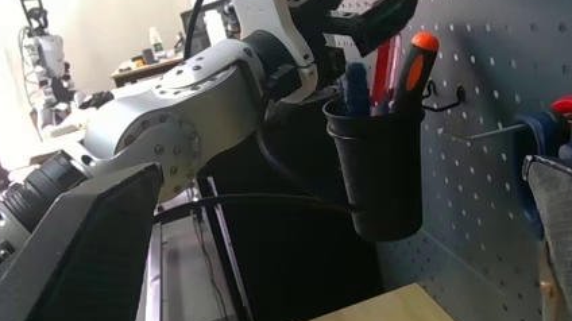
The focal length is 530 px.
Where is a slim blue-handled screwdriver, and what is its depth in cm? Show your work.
Pixel: (355, 86)
Endpoints: (357, 62), (357, 116)
Span in pixels = 116 − 62 = 54 px
Real span ≈ 4.1 cm
Depth = focal length × real span / span in pixels = 530 × 4.1 / 54 = 40.2 cm
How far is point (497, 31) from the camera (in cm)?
34.5
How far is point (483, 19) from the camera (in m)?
0.357
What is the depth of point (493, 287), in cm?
45.5
